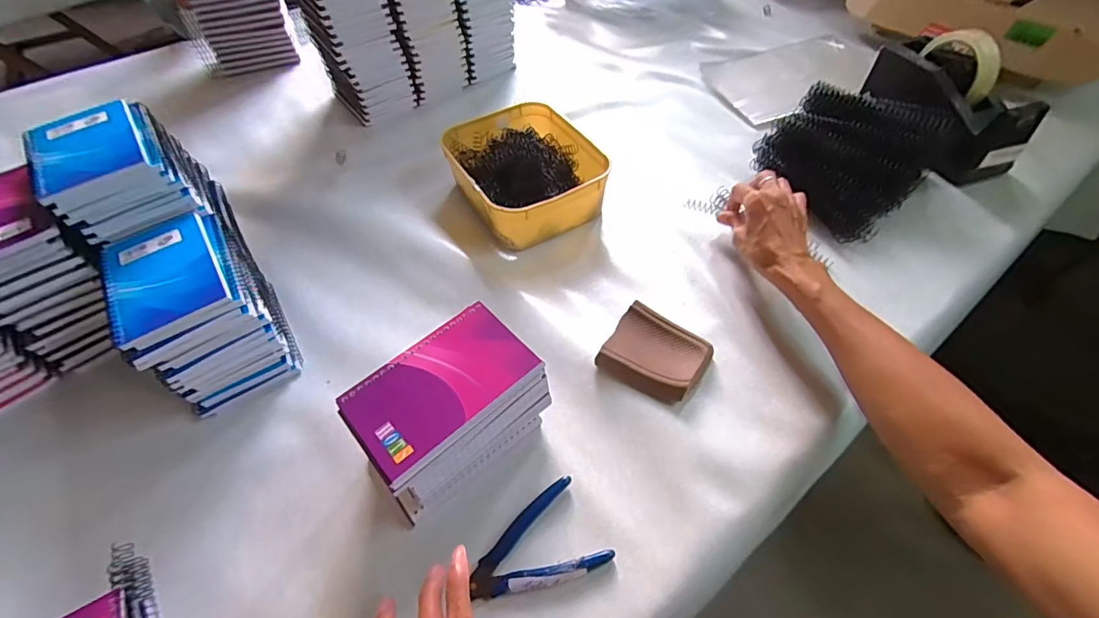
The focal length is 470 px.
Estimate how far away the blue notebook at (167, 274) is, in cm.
40.1
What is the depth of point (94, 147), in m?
0.417
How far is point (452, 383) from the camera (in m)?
0.342
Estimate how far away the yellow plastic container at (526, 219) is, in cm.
58.6
